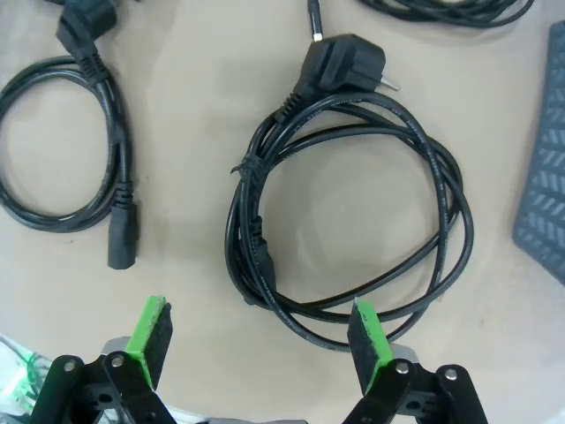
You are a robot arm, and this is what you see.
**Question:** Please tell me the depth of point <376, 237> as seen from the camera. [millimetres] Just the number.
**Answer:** 212

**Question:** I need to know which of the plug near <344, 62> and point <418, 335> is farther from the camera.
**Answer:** point <418, 335>

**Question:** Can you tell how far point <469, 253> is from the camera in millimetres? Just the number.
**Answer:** 182

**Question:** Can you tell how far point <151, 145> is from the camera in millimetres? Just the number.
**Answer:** 197

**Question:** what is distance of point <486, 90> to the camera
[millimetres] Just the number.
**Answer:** 179

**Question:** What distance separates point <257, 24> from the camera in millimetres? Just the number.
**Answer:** 173

